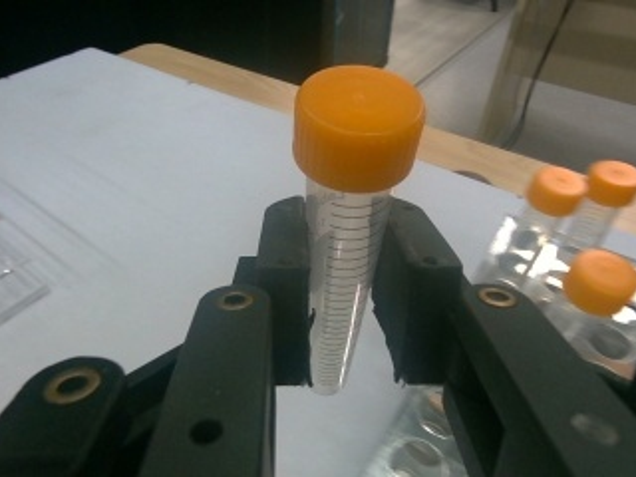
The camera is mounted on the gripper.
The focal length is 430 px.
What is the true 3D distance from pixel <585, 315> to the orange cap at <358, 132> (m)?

Approximately 0.123 m

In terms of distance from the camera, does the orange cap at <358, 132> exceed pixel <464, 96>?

No

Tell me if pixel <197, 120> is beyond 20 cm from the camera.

Yes

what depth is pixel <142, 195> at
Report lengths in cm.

Approximately 37.1 cm

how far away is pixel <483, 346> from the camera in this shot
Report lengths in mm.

Approximately 65 mm

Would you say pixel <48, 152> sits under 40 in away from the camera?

Yes

